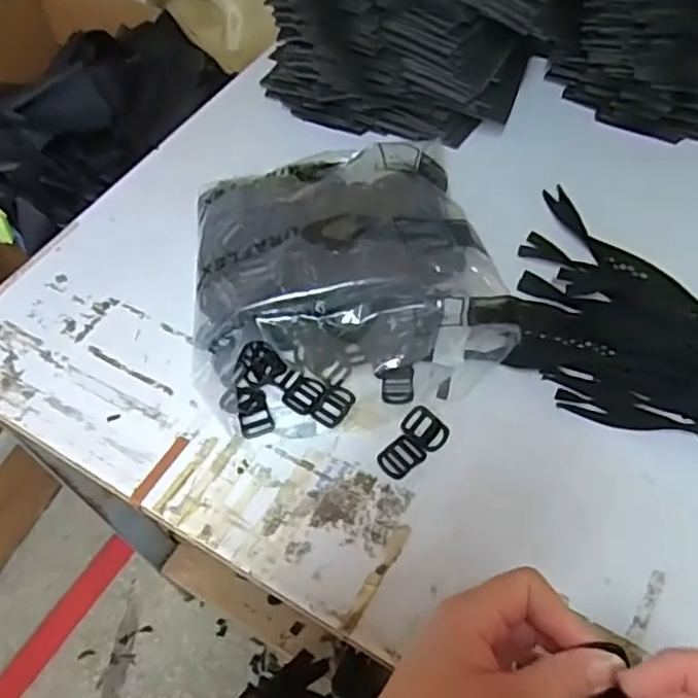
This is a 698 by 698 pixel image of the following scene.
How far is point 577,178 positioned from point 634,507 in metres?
0.496

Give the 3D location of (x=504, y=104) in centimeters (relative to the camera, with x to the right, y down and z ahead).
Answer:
(17.4, -27.3, 73.3)

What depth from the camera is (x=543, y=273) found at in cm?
59.9

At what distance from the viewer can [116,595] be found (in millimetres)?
1171

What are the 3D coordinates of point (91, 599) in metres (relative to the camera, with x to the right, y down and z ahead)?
(-0.459, 0.446, 1.169)

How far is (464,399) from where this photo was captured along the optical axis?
53.5 cm

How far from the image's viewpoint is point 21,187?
0.896 metres

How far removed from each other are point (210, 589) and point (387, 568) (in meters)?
0.634

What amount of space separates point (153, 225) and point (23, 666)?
86.9 centimetres

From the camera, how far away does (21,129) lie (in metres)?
0.873

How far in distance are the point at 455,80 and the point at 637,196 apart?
0.309m

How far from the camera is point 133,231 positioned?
68.1cm

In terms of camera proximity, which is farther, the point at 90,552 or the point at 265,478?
the point at 90,552

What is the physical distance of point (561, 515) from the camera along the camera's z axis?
480 millimetres

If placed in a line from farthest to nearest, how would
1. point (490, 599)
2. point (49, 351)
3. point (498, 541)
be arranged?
point (49, 351) → point (498, 541) → point (490, 599)

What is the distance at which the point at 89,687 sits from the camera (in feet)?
3.603

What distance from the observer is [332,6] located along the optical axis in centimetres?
63.9

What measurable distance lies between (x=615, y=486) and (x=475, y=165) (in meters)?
0.364

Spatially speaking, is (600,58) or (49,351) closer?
(49,351)

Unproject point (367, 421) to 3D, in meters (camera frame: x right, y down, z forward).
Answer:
(0.015, 0.059, 0.530)

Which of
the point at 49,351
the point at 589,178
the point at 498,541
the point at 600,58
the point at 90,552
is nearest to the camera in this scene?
the point at 498,541

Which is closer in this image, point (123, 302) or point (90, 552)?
point (123, 302)

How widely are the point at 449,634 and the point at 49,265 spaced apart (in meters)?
0.537
